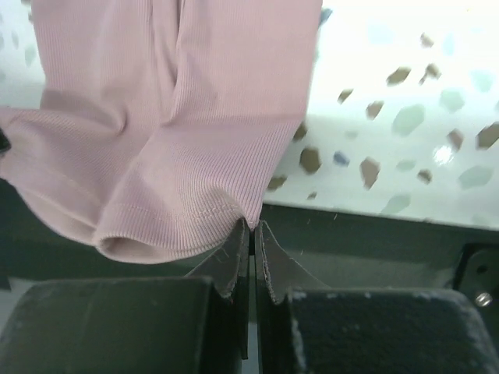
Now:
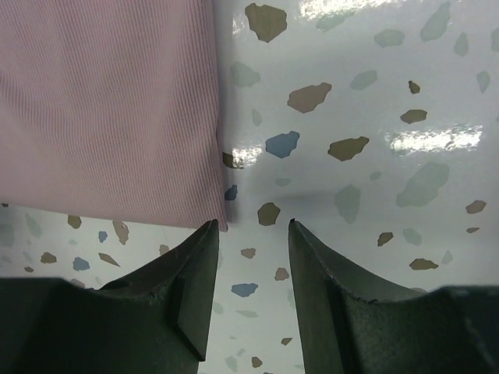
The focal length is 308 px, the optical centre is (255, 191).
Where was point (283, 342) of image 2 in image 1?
[340, 98]
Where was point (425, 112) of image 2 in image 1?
out of view
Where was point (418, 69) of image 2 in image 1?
out of view
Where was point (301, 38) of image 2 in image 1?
out of view
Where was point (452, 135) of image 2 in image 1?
out of view
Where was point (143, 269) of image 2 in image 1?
on the gripper
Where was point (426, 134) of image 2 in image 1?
out of view
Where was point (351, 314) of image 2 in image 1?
on the gripper
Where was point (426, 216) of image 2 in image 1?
out of view
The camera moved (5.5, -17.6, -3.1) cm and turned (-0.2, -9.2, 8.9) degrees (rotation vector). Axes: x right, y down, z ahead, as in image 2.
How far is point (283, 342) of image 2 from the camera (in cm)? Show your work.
In image 1: (340, 98)
Lens distortion: small
Corrected for the turn = (340, 98) rotated by (0.2, 9.2, -8.9) degrees = (379, 75)
Parallax in y = 75 − 342 = -267 px
Pixels from centre = 75 − 191 = -116 px
Depth = (focal length × move down − pixels from centre × move ahead) / parallax = (308 × (-17.6) − (-116) × (-3.1)) / (-267) = (-5420.8 − 359.6) / (-267) = -5780.4 / (-267) = 21.6 cm
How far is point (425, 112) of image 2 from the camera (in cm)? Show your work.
In image 1: out of view, so can't triangulate
Depth ≈ 13.4 cm
